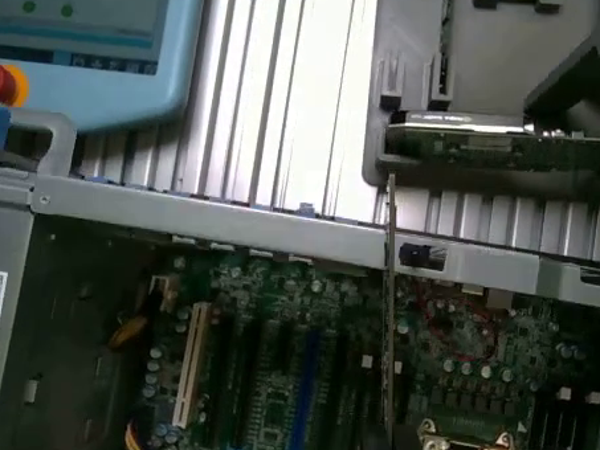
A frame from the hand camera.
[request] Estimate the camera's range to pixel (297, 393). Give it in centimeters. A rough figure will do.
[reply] 37 centimetres
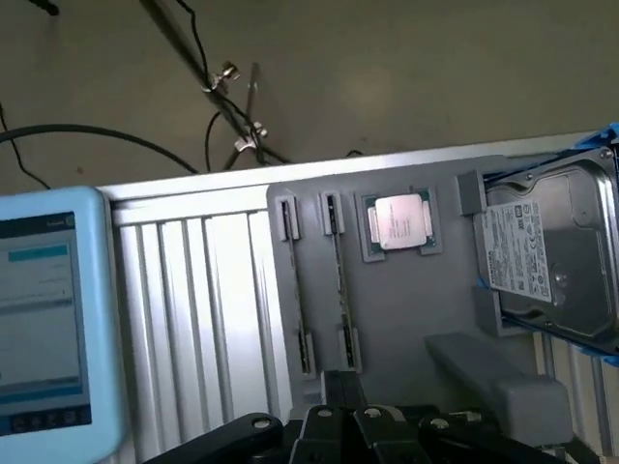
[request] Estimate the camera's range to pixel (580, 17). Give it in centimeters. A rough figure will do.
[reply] 118 centimetres
